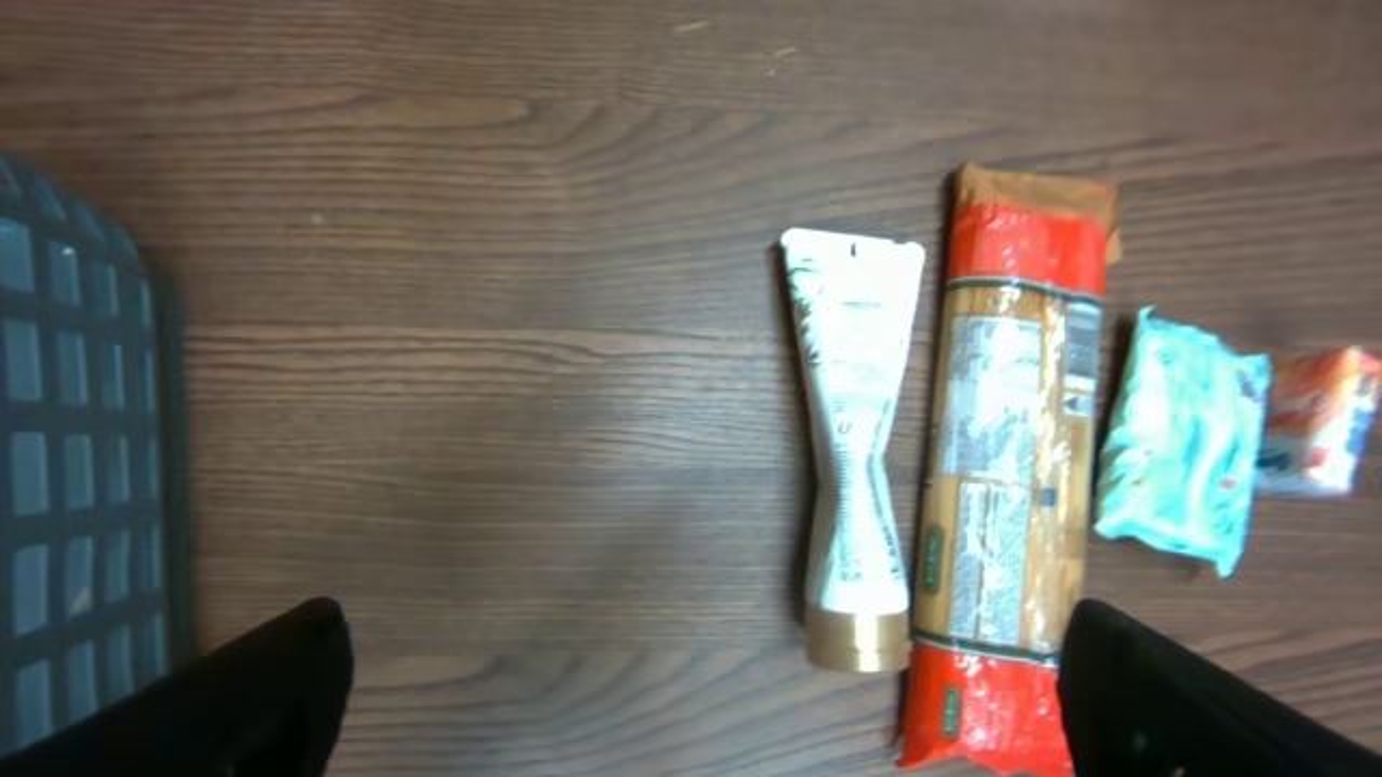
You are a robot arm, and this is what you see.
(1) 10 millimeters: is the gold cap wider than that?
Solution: yes
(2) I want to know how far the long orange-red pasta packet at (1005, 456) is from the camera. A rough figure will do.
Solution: 343 millimeters
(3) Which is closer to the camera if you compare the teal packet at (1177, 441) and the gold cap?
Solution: the gold cap
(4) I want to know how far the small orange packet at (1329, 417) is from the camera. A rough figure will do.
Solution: 346 millimeters
